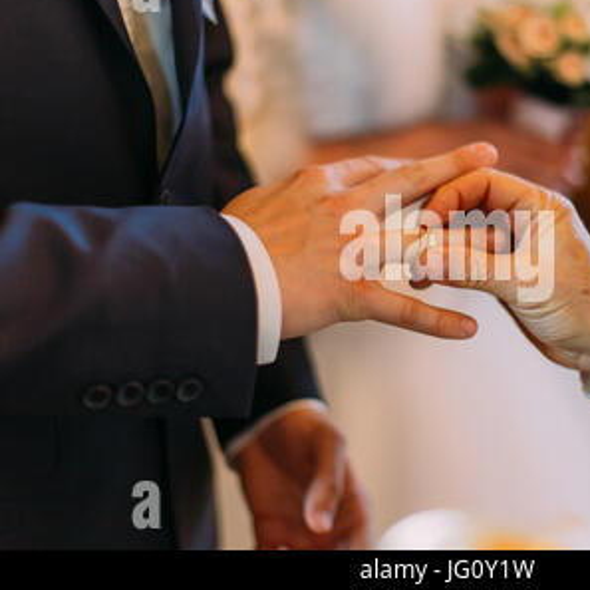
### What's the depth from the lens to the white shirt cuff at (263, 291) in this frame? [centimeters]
approx. 94.2 cm

